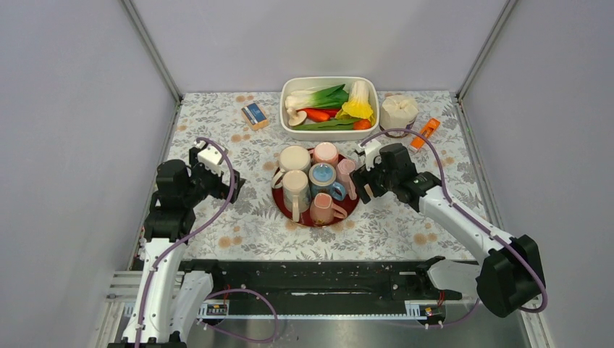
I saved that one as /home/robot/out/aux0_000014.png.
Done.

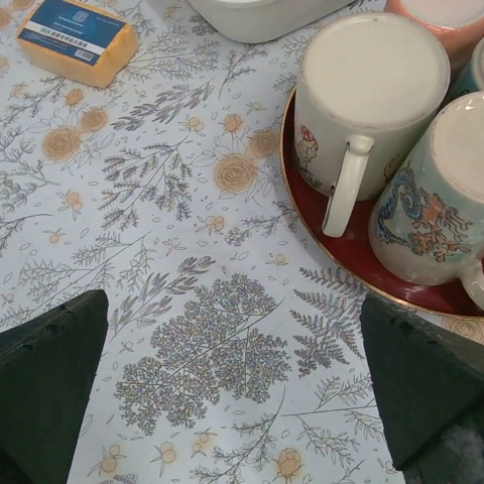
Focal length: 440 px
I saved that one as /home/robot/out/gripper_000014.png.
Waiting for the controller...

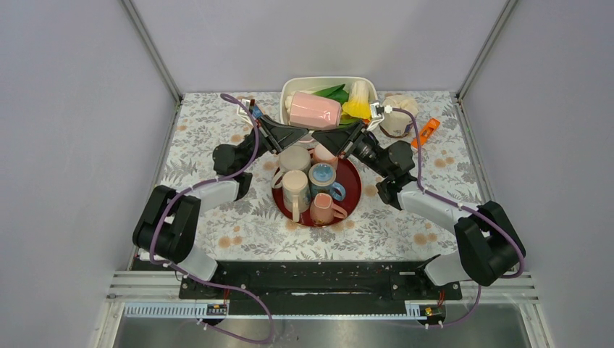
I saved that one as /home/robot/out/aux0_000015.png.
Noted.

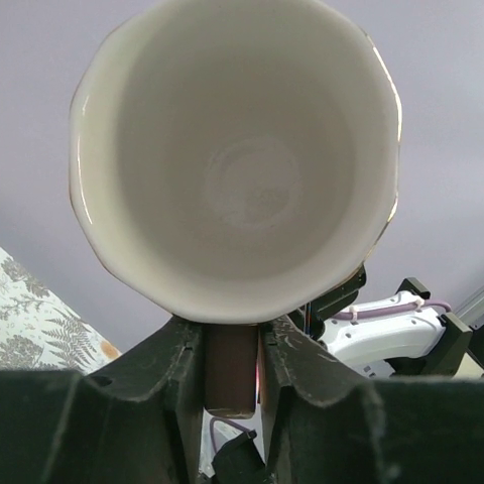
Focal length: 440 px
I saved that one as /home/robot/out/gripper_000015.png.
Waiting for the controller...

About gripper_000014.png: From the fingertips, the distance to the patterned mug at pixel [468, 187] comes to 16 centimetres.
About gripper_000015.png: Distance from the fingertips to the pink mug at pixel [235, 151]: 5 centimetres.
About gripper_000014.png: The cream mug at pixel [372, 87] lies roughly 21 centimetres from the fingertips.
